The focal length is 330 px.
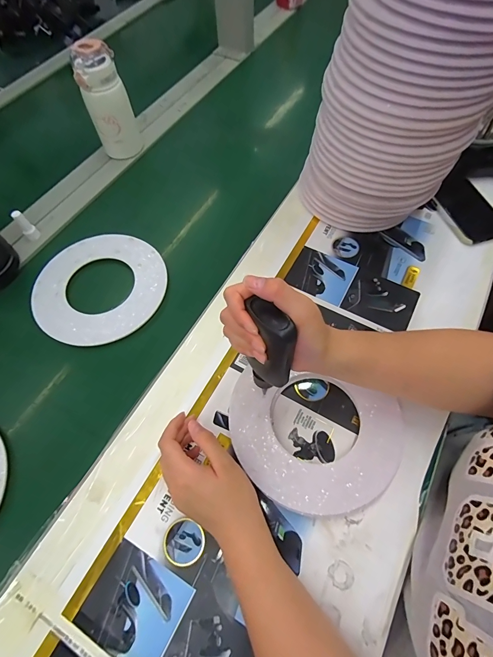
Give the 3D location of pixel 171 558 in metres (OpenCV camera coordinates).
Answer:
(-0.077, 0.236, 0.336)

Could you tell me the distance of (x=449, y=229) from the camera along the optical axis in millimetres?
518

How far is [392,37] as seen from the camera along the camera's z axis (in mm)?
309

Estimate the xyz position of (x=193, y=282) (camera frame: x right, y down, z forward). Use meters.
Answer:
(-0.090, -0.078, 0.562)

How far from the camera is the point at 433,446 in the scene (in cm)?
37.8

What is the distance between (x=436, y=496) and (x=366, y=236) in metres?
0.367

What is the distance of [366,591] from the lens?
0.323 metres

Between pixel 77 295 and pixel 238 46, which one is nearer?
pixel 77 295

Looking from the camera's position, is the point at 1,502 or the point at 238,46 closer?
the point at 1,502

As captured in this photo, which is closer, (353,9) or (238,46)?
(353,9)

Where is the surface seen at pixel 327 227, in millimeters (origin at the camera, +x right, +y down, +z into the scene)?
(130, -164, 529)

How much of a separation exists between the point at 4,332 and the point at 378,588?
56.9cm

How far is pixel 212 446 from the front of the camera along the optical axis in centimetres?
32.6

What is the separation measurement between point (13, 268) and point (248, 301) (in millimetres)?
440

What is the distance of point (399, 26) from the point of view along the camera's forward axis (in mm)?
299

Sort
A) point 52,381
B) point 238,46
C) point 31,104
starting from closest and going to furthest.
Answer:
point 52,381 < point 238,46 < point 31,104

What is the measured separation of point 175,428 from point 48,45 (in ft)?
3.651

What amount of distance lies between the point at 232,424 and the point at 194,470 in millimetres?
78

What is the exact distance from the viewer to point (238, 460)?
0.358 m

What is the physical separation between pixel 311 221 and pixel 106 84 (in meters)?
0.393

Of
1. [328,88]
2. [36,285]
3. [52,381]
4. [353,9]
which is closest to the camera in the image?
[353,9]

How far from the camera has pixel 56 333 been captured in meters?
0.453

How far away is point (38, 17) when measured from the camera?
83.7cm
